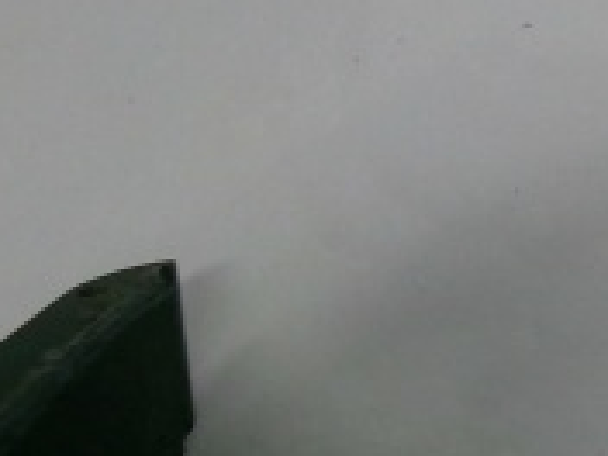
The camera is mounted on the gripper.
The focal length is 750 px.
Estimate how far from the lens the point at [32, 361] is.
7.2 centimeters

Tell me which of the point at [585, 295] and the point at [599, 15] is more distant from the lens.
the point at [599, 15]

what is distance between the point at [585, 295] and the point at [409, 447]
3.3 centimeters

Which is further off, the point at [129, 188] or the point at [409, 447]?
the point at [129, 188]

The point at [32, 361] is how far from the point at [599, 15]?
10.2 centimeters

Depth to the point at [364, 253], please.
11.2 centimeters

